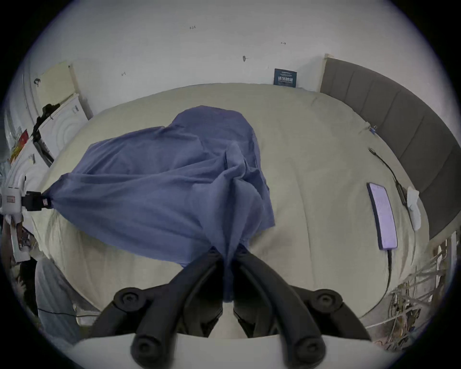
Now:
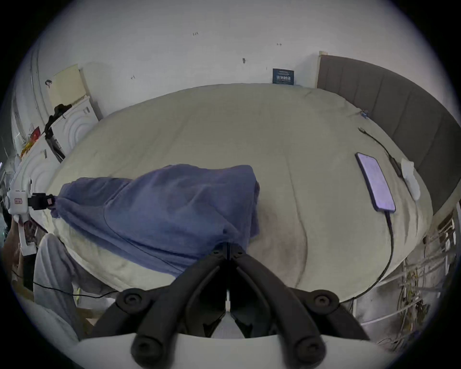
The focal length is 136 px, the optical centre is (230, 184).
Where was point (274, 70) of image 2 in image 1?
[276, 70]
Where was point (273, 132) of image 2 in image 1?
[284, 158]
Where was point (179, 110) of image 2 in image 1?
[172, 117]
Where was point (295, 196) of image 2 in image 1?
[309, 249]
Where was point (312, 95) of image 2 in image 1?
[318, 103]
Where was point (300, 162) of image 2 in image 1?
[315, 203]
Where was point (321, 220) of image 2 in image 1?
[330, 273]
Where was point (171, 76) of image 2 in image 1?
[164, 73]
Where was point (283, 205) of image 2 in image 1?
[296, 262]
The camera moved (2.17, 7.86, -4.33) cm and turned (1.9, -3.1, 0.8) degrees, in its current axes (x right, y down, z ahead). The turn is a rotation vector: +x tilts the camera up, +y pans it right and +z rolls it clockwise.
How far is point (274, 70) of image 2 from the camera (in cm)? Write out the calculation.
In image 1: (276, 70)
Lens distortion: too large to triangulate
Depth ≈ 77.4 cm
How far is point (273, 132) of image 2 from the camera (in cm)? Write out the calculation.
In image 1: (284, 158)
Lens distortion: too large to triangulate
Depth ≈ 30.2 cm
